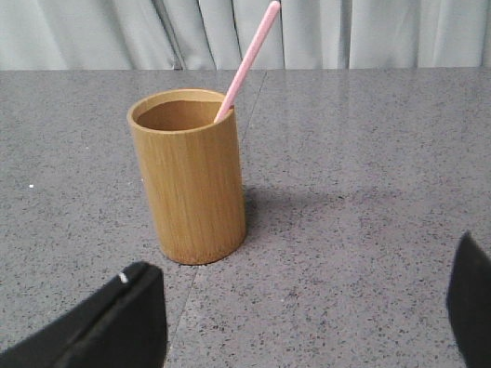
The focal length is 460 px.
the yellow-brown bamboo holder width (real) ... 0.076 m
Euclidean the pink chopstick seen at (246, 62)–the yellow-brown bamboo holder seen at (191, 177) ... 0.097 m
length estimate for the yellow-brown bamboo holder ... 0.150 m
